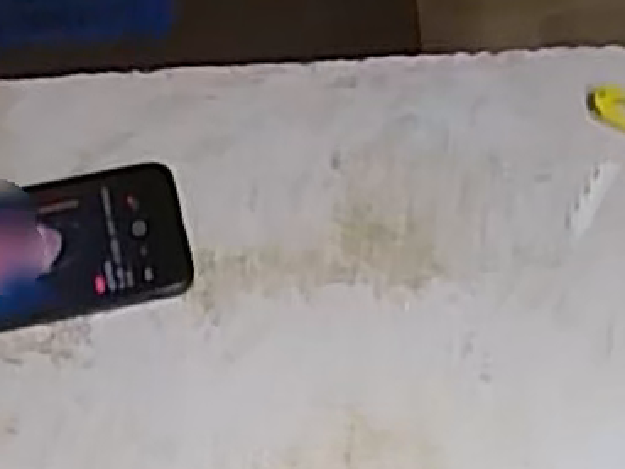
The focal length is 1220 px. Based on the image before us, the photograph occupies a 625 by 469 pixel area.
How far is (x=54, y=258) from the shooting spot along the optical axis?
60.6cm

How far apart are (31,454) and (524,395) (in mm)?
235

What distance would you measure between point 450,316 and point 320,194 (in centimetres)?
9.4

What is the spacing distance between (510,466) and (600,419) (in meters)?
0.050

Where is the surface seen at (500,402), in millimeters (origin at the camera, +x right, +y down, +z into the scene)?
(89, 80, 585)

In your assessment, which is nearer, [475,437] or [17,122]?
[475,437]

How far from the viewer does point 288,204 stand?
25.09 inches

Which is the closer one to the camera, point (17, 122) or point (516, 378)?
point (516, 378)

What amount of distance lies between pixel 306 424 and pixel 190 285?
0.307 ft

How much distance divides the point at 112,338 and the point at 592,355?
23.4 cm

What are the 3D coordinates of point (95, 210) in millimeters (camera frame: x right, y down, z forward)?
(-111, -13, 619)

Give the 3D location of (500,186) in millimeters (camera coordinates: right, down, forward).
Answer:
(98, -25, 645)

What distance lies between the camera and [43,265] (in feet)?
1.982

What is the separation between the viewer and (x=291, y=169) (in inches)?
25.70

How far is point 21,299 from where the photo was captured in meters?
0.598

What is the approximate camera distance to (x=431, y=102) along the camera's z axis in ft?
2.209

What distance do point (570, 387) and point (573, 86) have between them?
177 millimetres

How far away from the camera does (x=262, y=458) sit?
0.565 meters

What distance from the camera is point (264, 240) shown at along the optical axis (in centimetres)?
62.6

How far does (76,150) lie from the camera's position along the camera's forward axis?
25.66 inches
